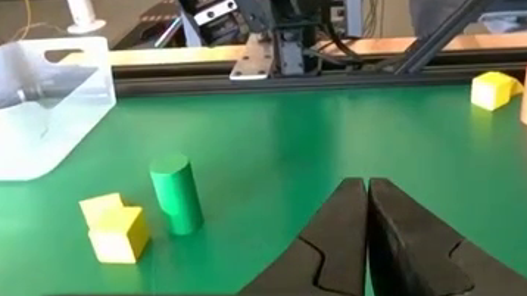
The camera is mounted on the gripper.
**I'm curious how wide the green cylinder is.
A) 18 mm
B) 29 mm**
B) 29 mm

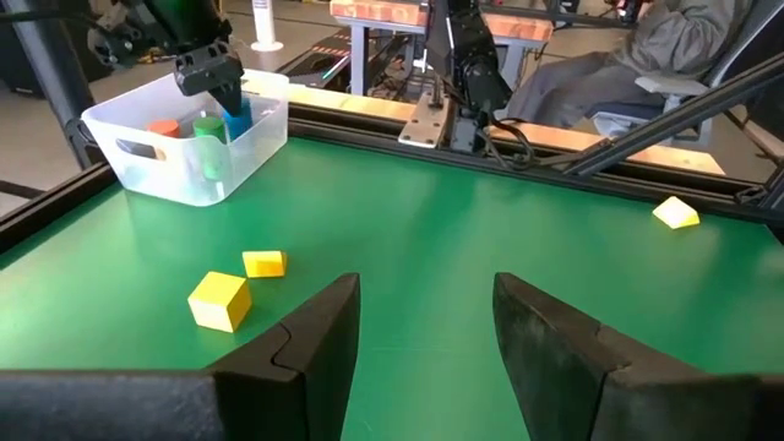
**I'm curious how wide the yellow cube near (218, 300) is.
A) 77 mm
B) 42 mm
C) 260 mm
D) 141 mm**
B) 42 mm

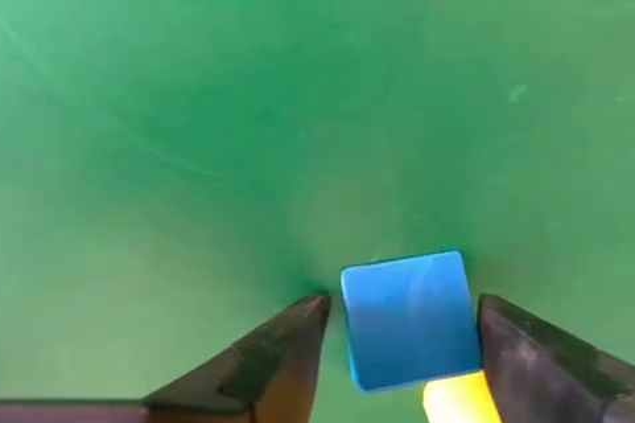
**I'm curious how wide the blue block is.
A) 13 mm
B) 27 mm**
B) 27 mm

